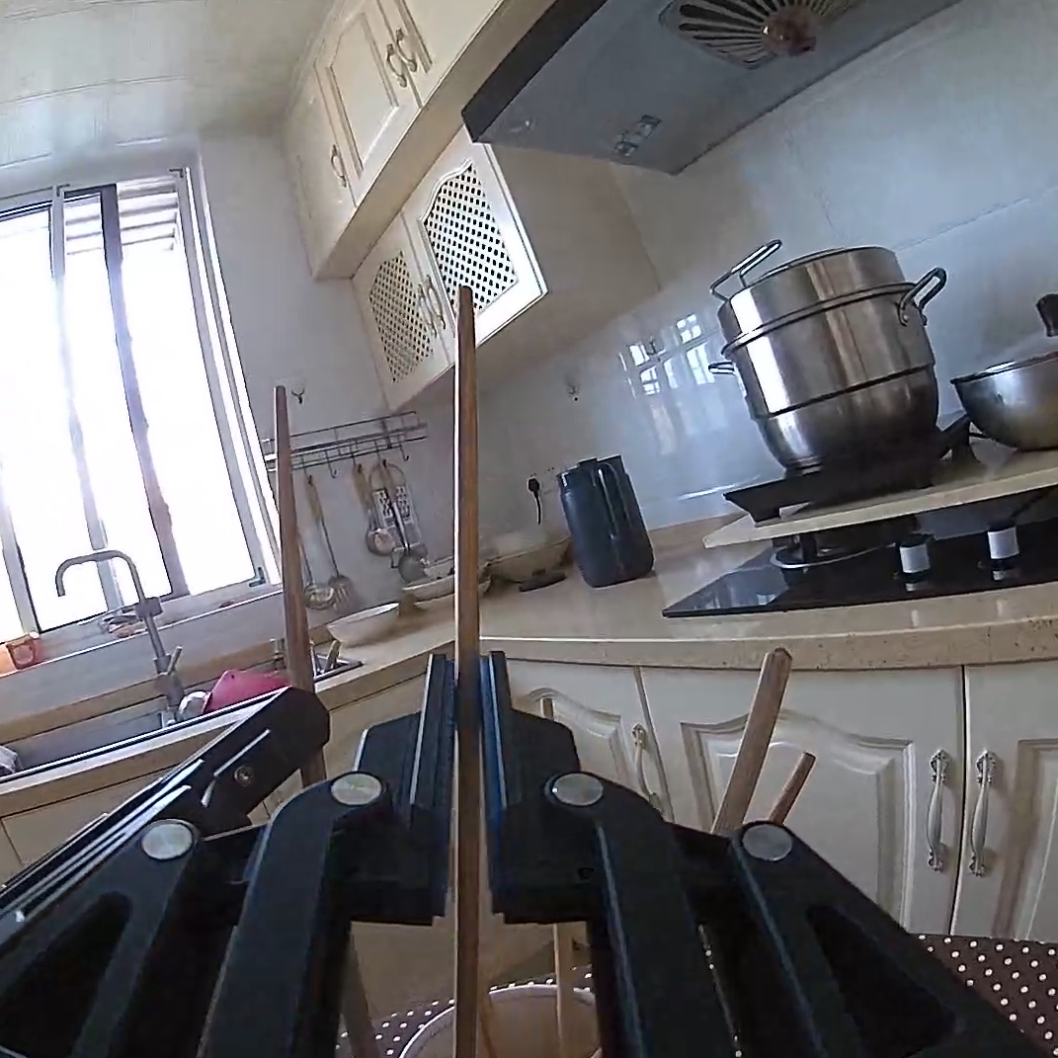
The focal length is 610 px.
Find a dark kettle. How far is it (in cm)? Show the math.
Position in the image: (609, 533)
Edges: (570, 532), (639, 510)
Span in the image = sqrt((639 - 570)**2 + (532 - 510)**2) = 72 px
True span ~ 13.7 cm
Distance from the camera = focal length * true span / span in the image = 610 * 13.7 / 72 = 116.1 cm
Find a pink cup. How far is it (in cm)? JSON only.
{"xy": [526, 1028], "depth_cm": 16.3}
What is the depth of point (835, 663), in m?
0.459
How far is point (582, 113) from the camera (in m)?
0.787
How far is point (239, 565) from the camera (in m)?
1.546
